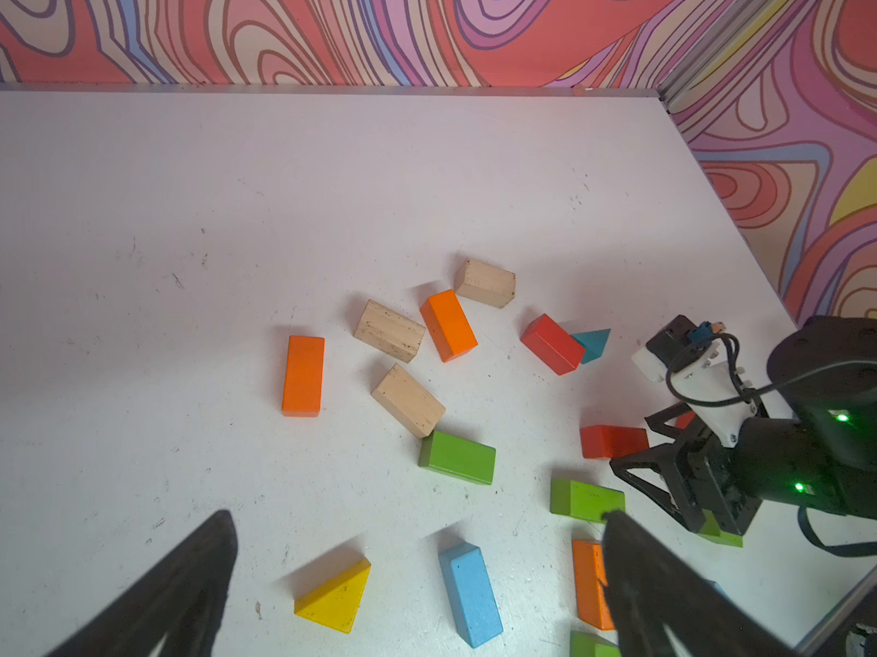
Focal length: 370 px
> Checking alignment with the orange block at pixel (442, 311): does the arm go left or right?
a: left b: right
b
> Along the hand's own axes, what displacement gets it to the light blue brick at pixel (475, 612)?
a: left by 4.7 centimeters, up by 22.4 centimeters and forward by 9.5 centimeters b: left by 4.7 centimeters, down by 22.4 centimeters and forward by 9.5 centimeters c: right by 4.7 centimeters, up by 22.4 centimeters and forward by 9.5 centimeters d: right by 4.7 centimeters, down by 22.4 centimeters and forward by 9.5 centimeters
d
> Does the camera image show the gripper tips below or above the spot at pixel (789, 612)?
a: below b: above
b
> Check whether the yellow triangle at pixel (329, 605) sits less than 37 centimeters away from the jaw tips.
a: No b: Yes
b
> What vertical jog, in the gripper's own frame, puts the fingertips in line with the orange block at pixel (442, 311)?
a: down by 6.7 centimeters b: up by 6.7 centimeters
a
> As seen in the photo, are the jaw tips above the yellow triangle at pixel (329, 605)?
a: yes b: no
a
